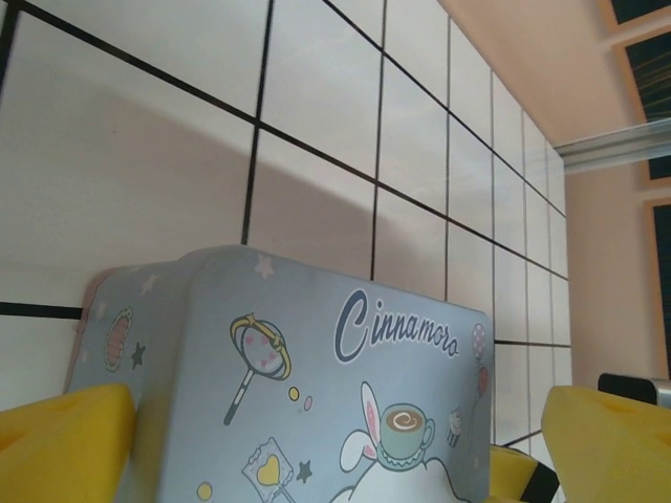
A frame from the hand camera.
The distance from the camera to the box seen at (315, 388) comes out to 12.0 cm.
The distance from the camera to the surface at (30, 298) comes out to 13.3 cm.
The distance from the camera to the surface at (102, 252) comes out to 15.0 cm.
